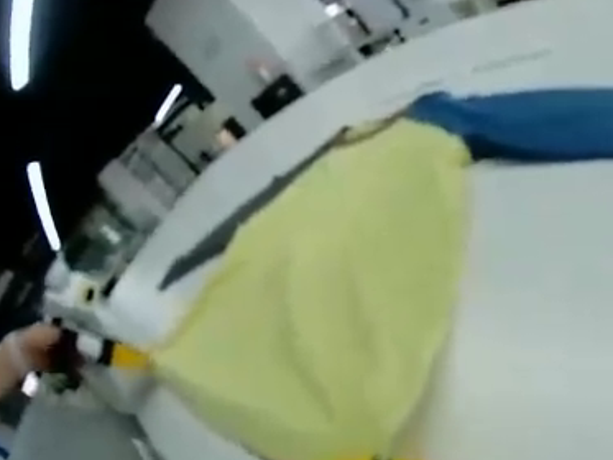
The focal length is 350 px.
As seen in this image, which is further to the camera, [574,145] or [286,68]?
[286,68]

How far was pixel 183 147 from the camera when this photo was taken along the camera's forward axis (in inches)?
255.95

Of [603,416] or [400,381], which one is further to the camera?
[400,381]

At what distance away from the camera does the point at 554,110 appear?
0.227 meters

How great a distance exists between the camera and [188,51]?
120.42 inches

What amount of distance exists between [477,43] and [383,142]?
37.8 cm

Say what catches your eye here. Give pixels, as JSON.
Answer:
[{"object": "grey strip", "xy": [214, 243]}]

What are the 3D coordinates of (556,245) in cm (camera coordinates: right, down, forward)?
(12.6, 0.3, 14.3)

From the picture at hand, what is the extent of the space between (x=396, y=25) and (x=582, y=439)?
8.604ft

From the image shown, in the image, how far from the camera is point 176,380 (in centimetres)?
31.4

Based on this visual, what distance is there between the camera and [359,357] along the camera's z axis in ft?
0.528

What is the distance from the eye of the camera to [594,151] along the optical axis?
0.165 metres

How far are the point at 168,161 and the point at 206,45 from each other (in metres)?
3.906

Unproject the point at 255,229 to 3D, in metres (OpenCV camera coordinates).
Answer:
(-0.067, -0.002, 0.448)

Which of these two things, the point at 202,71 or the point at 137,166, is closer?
the point at 202,71

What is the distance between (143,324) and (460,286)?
1.982 ft

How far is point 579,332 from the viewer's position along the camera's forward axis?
0.104 m

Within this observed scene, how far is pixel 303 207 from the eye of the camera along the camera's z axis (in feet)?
1.285
